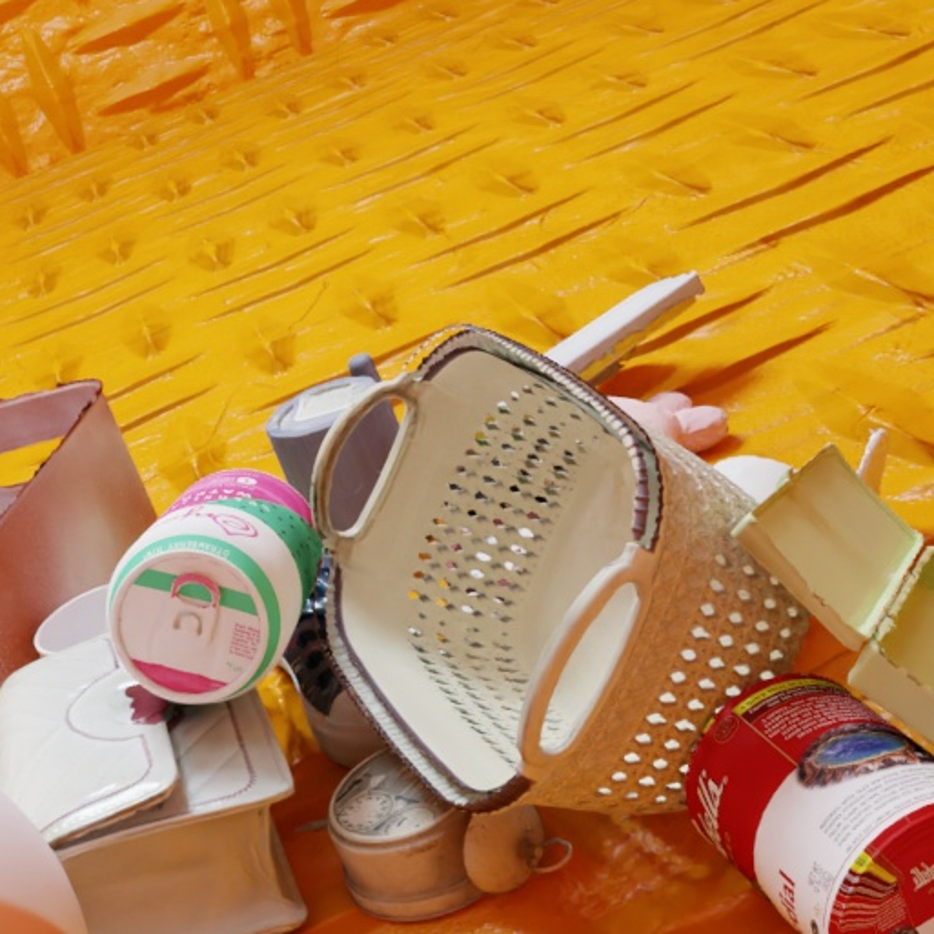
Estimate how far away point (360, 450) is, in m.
1.062
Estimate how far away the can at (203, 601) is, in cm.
84.0
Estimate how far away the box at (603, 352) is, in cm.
111.2
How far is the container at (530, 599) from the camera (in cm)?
76.1
